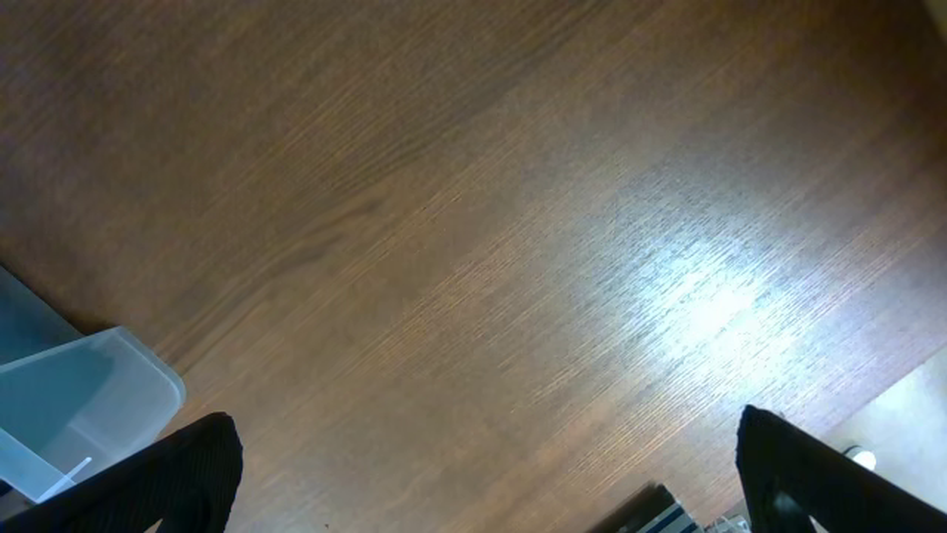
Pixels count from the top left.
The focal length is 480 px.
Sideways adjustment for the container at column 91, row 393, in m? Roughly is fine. 0.25 metres to the left
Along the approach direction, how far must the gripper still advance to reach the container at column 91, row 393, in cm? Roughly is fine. about 18 centimetres
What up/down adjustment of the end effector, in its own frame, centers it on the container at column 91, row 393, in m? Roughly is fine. 0.14 metres down
